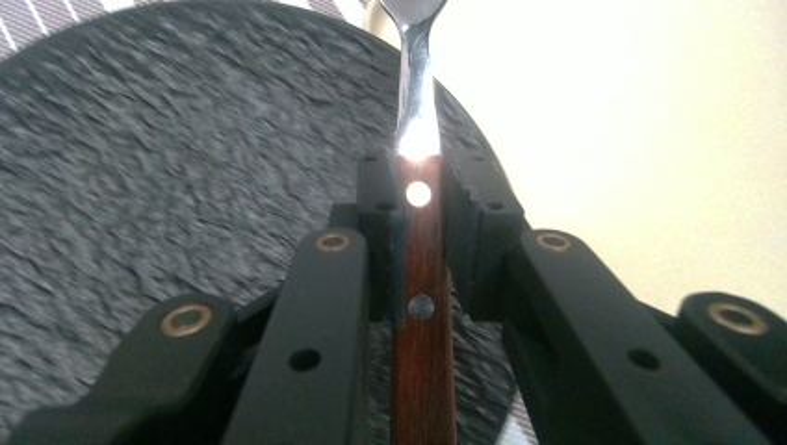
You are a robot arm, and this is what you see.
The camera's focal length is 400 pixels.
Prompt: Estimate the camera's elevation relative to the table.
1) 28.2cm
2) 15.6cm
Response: 2)

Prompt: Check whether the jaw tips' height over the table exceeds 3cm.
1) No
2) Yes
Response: 2)

